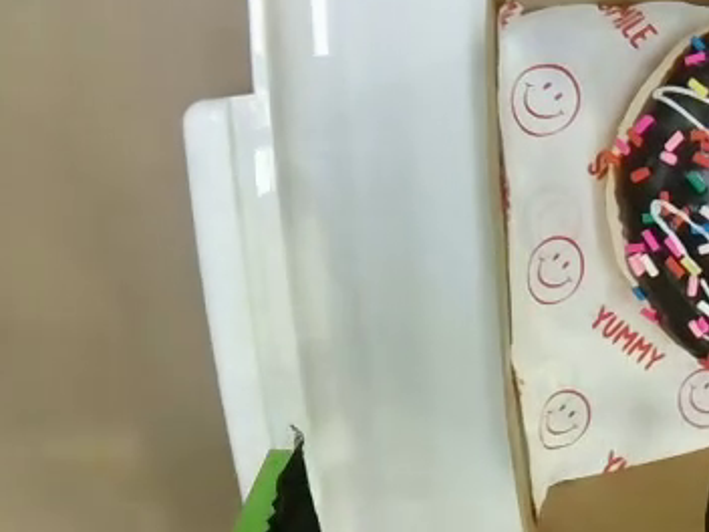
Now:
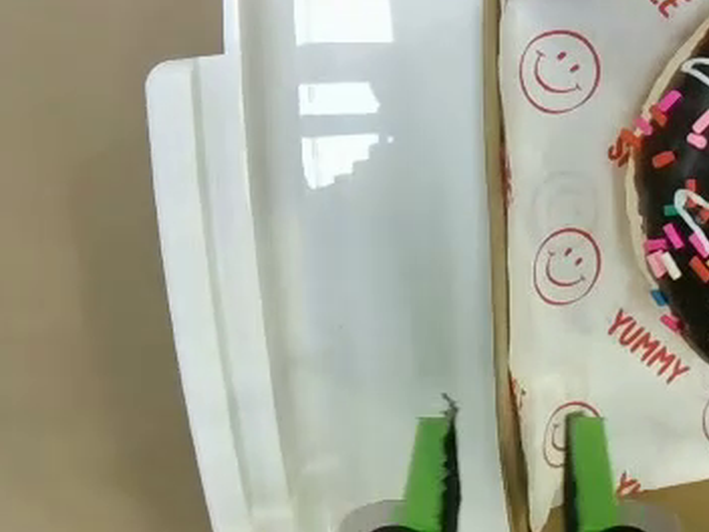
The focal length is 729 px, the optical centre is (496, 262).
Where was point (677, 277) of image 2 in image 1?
[655, 274]
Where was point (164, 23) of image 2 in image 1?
[188, 61]
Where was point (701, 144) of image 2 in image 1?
[672, 160]
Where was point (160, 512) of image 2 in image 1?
[190, 511]
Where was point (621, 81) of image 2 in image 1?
[599, 106]
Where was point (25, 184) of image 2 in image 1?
[58, 211]
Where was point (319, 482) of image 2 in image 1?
[341, 472]
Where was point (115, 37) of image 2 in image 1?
[143, 74]
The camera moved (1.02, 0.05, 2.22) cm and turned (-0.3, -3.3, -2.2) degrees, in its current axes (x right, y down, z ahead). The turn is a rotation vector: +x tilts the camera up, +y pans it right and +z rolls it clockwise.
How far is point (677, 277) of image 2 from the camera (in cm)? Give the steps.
In image 1: (655, 274)
Lens distortion: small
With the camera's turn undone = (655, 274) rotated by (0.3, 3.3, 2.2) degrees = (699, 277)
Parallax in x = 699 − 677 = 22 px
Pixels from centre = 699 − 496 = 203 px
Depth = (focal length × move right − pixels from centre × move ahead) / parallax = (729 × 1.02 − 203 × 2.22) / 22 = (743.58 − 450.66) / 22 = 292.92 / 22 = 13.3 cm
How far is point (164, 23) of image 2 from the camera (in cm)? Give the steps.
In image 1: (188, 61)
Lens distortion: too large to triangulate
Depth ≈ 14.7 cm
